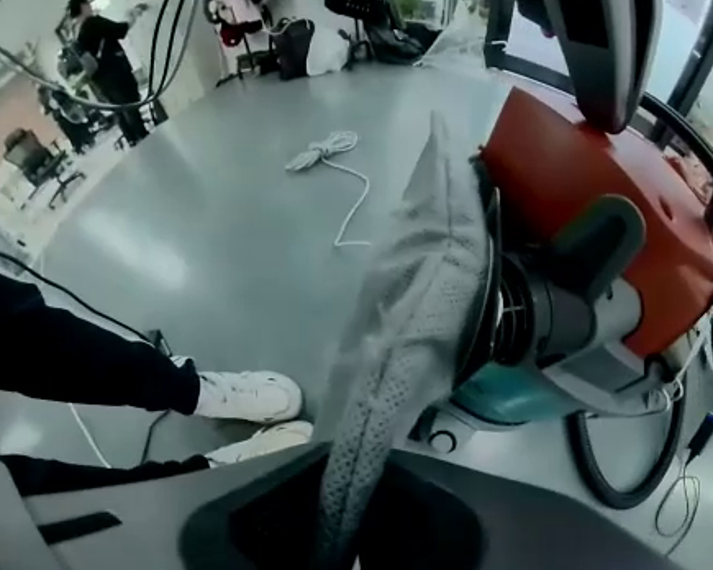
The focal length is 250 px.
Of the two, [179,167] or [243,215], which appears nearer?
[243,215]

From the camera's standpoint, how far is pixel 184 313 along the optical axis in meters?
0.551

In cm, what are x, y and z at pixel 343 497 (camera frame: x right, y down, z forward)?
(-0.4, 7.9, 7.3)

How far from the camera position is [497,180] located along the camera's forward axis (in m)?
0.161

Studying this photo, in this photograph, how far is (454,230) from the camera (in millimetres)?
95

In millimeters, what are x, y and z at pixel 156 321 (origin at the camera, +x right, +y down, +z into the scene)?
(-531, 84, 544)

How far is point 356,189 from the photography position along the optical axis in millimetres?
741

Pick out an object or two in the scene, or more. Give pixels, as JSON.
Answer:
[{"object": "coiled cord", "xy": [325, 154]}, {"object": "grey mesh filter cloth", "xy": [407, 308]}]

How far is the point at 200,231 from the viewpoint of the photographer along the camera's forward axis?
704 mm

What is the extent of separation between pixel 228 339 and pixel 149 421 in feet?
0.889

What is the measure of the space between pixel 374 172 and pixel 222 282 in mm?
566

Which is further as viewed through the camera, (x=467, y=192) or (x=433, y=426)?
(x=433, y=426)

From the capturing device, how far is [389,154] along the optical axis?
0.841 m

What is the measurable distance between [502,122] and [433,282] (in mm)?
143

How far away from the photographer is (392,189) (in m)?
0.733

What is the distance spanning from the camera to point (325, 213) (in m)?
0.690

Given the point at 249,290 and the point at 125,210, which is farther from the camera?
the point at 125,210

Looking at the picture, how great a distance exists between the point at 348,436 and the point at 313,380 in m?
0.398
